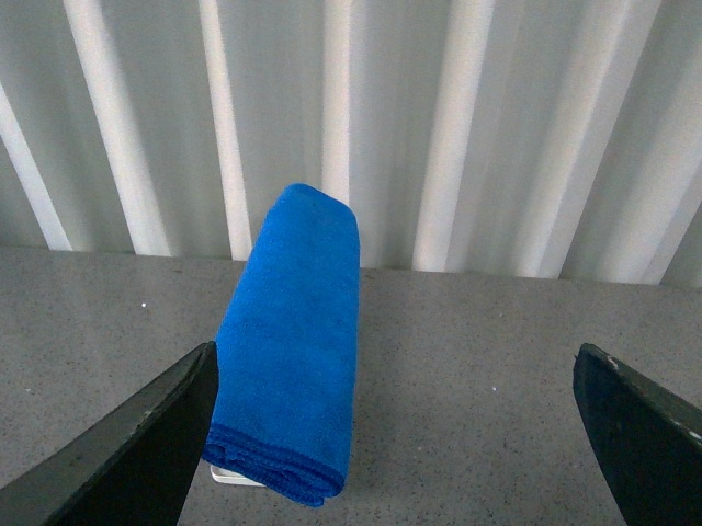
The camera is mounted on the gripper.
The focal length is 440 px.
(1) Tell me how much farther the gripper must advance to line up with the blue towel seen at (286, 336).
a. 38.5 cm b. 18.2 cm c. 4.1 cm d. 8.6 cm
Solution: b.
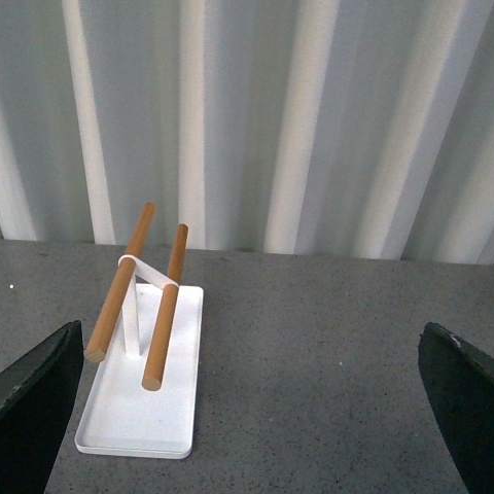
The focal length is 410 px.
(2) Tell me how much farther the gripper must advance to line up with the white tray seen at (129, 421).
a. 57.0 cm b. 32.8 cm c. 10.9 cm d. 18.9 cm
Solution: d.
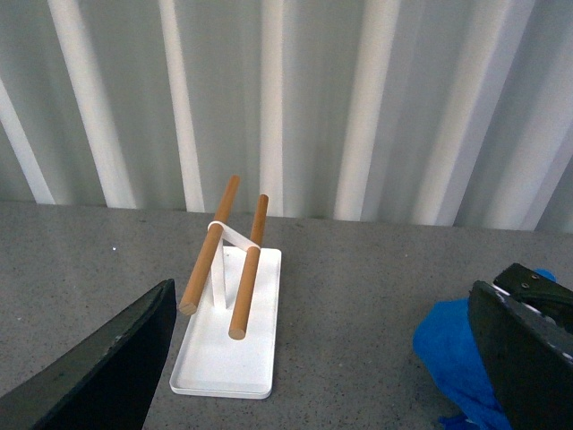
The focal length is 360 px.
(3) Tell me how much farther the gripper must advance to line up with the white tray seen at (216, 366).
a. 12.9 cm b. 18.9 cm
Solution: b.
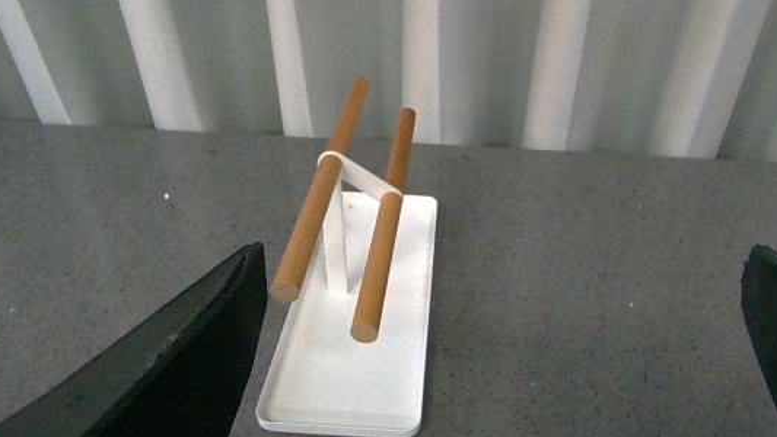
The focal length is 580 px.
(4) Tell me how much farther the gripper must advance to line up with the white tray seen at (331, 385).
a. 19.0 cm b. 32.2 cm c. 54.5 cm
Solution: a.
